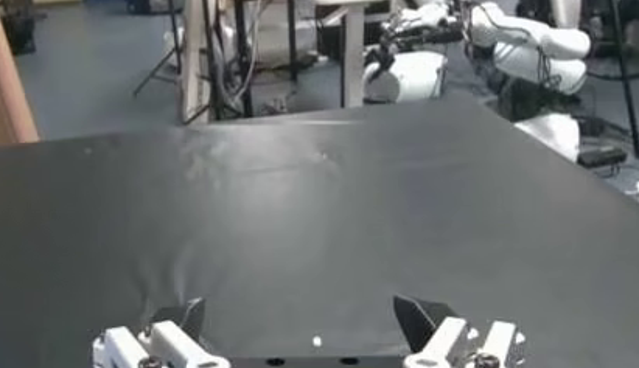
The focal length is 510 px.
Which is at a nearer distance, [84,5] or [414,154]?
[414,154]

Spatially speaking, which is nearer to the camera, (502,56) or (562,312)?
(562,312)

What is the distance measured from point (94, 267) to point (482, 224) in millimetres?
331

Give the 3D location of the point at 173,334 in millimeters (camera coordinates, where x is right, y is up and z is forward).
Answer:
(-50, -51, 170)

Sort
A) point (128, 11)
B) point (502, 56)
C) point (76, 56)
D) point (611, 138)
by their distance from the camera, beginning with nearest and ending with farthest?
point (502, 56), point (611, 138), point (76, 56), point (128, 11)

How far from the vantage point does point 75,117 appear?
9.854 ft

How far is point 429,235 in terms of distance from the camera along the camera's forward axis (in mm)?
441

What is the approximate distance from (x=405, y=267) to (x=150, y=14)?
584.1cm

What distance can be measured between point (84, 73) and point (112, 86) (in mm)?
453

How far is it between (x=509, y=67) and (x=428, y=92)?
1.113 metres

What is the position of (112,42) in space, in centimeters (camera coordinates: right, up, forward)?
(-188.4, 128.6, 450.4)

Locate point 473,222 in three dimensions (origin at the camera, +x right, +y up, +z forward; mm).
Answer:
(133, -34, 457)

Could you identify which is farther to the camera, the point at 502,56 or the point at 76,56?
the point at 76,56

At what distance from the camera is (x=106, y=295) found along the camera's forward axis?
376mm

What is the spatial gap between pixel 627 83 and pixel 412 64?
1.025 m

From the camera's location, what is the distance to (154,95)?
3.299 metres

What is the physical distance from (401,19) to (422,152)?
152.6 cm

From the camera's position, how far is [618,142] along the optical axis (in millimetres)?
2468

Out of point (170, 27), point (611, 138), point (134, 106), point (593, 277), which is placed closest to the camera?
point (593, 277)

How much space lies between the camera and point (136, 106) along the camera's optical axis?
10.291 ft

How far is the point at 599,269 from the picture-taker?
0.400 metres

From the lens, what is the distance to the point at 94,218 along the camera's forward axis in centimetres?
46.9

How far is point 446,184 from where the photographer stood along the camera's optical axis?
51.9 centimetres
